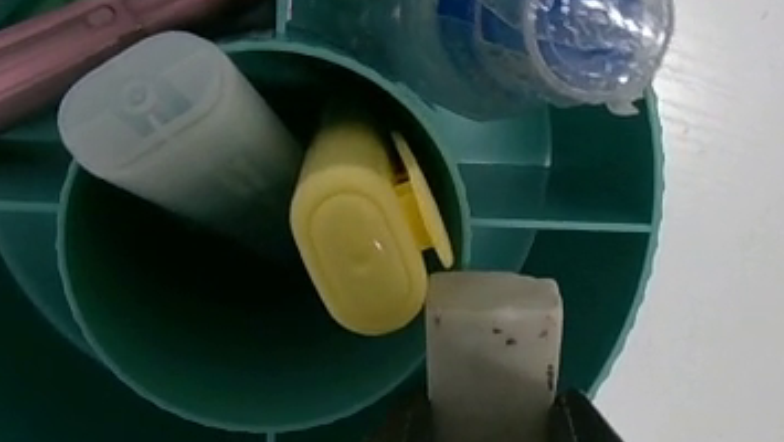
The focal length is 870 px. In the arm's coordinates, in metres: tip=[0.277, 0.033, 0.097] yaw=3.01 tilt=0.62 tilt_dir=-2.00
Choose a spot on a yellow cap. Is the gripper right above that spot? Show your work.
Yellow cap: at (367, 222)
Spot straight below the gripper: (492, 404)
Offset right in the picture ~ -0.020 m
Offset up in the picture ~ 0.039 m
Picture right, in the arm's axes = (cos(yaw), sin(yaw)) = (cos(3.01), sin(3.01)) = (-0.991, 0.131)
Picture up, in the arm's axes = (-sin(yaw), cos(yaw)) = (-0.131, -0.991)
Move = offset right * picture right + offset up * picture up = -0.020 * (-0.991, 0.131) + 0.039 * (-0.131, -0.991) = (0.015, -0.041) m
Goal = tip + move = (0.277, 0.033) + (0.015, -0.041) = (0.292, -0.008) m
Distance to move = sqrt(0.015**2 + (-0.041)**2) = 0.044 m
Lined up (within 0.02 m)? 0.044 >= 0.02, so no
